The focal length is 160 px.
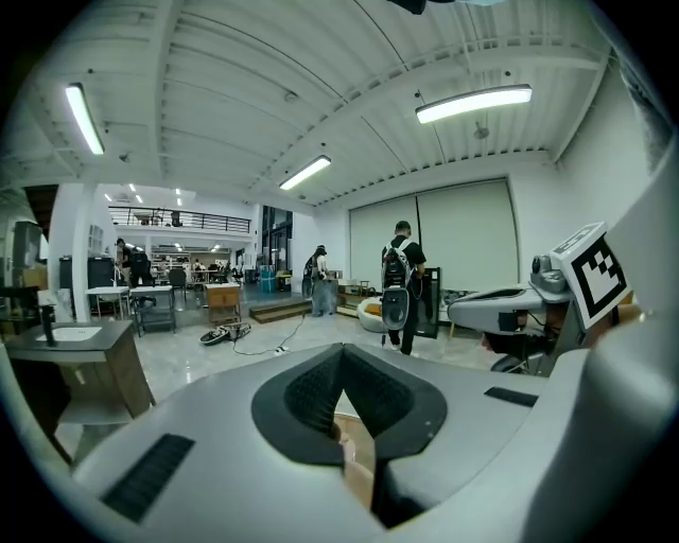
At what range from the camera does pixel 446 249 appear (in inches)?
108.60

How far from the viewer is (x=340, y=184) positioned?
3.470m

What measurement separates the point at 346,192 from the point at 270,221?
4121 mm

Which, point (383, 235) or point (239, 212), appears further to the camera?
point (239, 212)

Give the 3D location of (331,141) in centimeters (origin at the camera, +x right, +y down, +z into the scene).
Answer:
(-12.8, -191.5, 206.1)

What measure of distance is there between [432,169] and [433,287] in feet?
7.680

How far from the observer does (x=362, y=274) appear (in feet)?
13.171

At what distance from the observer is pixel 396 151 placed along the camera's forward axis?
2.279 m

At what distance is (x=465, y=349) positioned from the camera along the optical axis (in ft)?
5.334

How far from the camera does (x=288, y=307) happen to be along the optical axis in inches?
147.70

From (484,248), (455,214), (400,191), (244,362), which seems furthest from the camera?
(400,191)

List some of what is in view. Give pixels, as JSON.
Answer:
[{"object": "container", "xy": [354, 450]}]

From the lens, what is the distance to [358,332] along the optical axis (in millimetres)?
2580

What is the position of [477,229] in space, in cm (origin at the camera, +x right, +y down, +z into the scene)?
(251.9, -68.6, 234.3)

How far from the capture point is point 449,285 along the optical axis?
2.683m

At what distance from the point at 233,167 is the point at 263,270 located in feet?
12.166

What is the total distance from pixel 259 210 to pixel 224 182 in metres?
3.630

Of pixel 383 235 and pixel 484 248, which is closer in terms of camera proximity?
pixel 484 248
